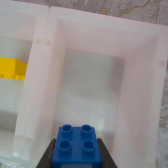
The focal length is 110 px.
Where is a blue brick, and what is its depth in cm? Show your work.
Pixel: (76, 158)
Endpoints: (53, 153), (99, 153)
Span in the image = 99 − 53 = 46 px
Physical span ≈ 3.1 cm
Distance from the camera = focal length × physical span ÷ span in the image = 110 × 3.1 ÷ 46 = 7.4 cm
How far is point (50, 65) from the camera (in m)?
0.113
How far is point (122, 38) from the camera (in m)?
0.120
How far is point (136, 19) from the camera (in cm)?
18.7
